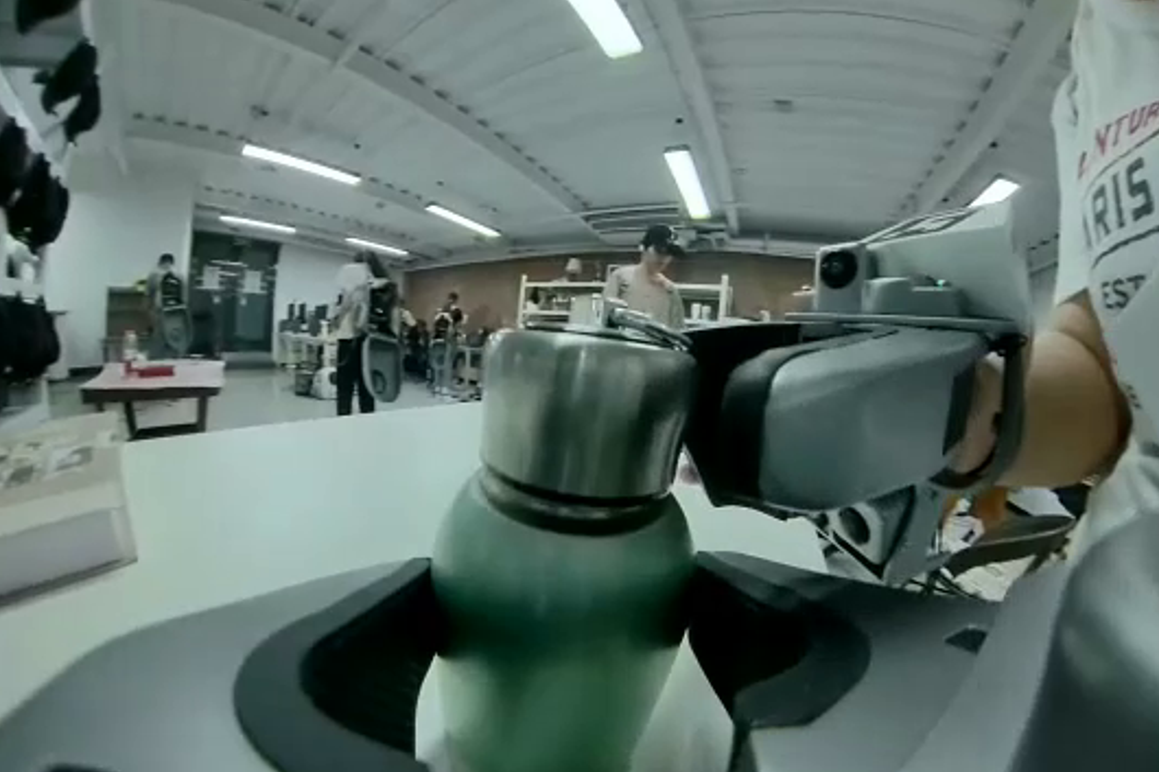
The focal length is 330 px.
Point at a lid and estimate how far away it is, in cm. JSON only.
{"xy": [584, 407], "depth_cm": 7.1}
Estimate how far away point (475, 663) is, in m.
0.09
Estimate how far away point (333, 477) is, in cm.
26.9
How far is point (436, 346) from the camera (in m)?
4.61
